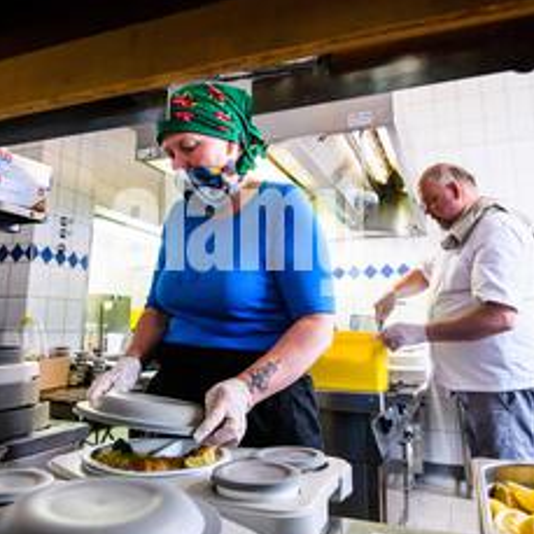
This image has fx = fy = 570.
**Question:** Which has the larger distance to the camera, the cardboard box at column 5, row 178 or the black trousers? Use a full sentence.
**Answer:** Of the cardboard box at column 5, row 178 and the black trousers, the camera is farther from the cardboard box.

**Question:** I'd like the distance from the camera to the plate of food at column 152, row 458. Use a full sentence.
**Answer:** The plate of food at column 152, row 458 lies at roughly 965 mm from the camera.

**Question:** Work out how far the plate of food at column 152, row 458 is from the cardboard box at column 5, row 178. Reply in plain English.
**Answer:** Straight-line distance, the plate of food at column 152, row 458 to the cardboard box at column 5, row 178: 1060 mm.

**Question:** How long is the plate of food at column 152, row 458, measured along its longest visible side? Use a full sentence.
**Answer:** At its longest, the plate of food at column 152, row 458 measures roughly 244 mm.

